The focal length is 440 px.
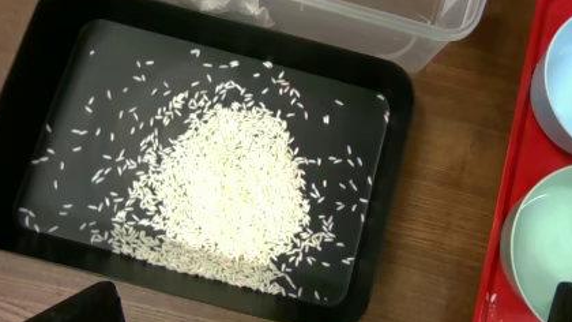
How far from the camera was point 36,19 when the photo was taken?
0.332 m

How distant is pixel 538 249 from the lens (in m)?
0.314

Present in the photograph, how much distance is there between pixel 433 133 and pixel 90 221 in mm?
265

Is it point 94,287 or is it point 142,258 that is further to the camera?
point 142,258

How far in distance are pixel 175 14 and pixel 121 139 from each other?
101mm

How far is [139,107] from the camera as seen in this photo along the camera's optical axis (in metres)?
0.350

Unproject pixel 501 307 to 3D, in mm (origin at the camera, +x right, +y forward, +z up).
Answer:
(160, 312, -109)

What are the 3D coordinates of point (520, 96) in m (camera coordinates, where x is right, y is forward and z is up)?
(0.186, 0.328, 0.051)

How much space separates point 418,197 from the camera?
1.083ft

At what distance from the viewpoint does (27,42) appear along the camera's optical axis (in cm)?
33.2

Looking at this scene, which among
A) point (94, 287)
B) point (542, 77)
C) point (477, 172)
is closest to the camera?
point (94, 287)

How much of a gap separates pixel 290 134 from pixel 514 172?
0.176m

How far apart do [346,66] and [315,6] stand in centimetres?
7.7

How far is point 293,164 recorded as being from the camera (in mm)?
336

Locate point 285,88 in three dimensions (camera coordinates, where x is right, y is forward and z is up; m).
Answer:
(0.000, 0.345, 0.057)

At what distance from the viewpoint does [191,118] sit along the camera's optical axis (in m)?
0.345

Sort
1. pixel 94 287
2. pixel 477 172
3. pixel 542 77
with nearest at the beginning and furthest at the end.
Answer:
1. pixel 94 287
2. pixel 542 77
3. pixel 477 172

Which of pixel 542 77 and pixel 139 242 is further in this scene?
pixel 139 242

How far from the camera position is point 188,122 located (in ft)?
1.132

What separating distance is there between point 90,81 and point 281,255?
197 mm

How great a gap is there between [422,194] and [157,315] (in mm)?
212

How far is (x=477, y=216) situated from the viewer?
32.5 centimetres

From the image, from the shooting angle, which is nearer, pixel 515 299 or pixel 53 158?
pixel 515 299
